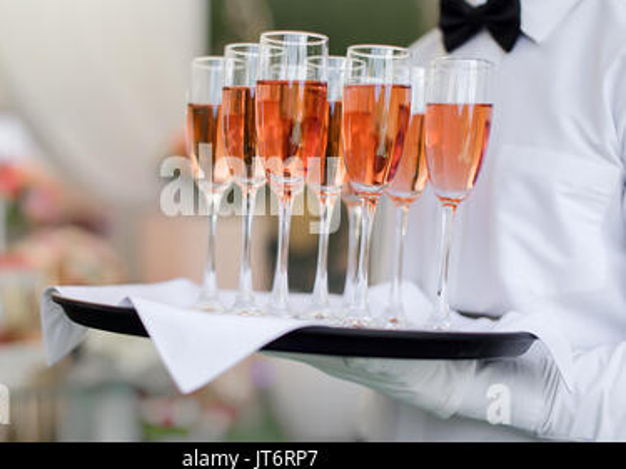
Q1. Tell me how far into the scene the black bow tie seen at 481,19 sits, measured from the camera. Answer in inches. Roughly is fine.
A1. Approximately 47 in.

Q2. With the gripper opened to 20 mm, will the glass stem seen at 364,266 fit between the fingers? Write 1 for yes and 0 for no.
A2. 1

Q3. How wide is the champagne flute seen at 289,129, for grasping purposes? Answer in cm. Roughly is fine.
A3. My estimate is 5 cm.

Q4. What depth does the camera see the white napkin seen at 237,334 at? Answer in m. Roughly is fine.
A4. It's about 0.89 m away.

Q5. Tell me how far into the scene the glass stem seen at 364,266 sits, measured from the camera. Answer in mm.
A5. About 991 mm.

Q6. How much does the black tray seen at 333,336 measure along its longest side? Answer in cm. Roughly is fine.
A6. Roughly 35 cm at its longest.

